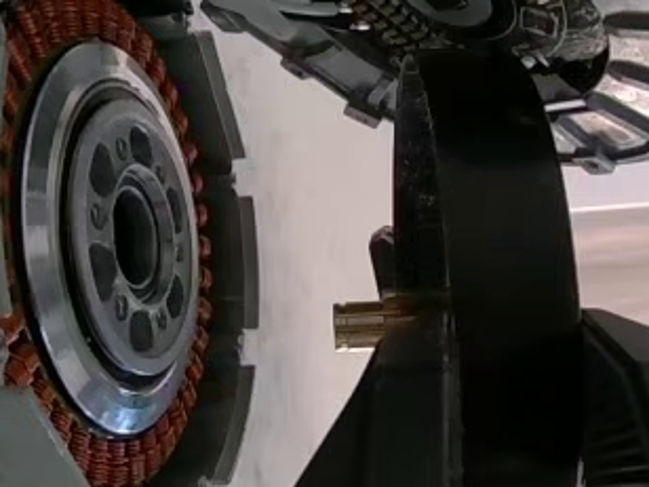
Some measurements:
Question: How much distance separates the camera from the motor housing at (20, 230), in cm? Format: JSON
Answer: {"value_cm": 10.5}

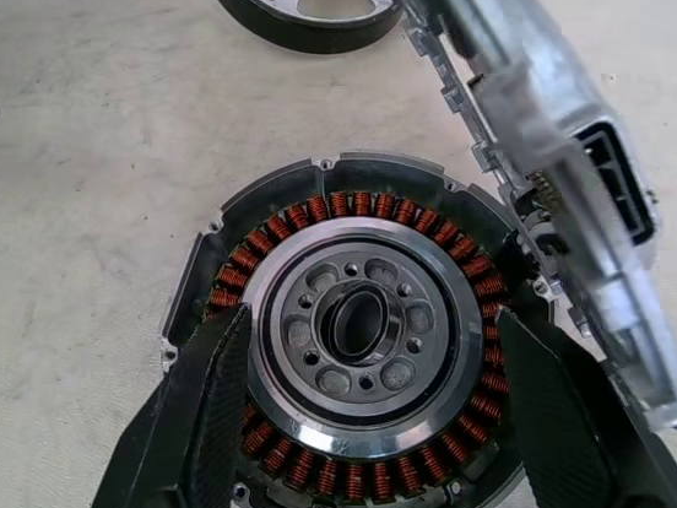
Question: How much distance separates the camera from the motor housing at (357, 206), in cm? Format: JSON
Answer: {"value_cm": 12.9}

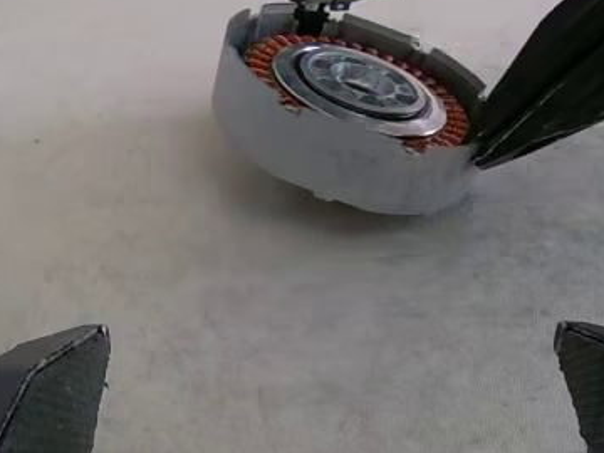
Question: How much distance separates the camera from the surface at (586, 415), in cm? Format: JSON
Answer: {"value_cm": 9.6}

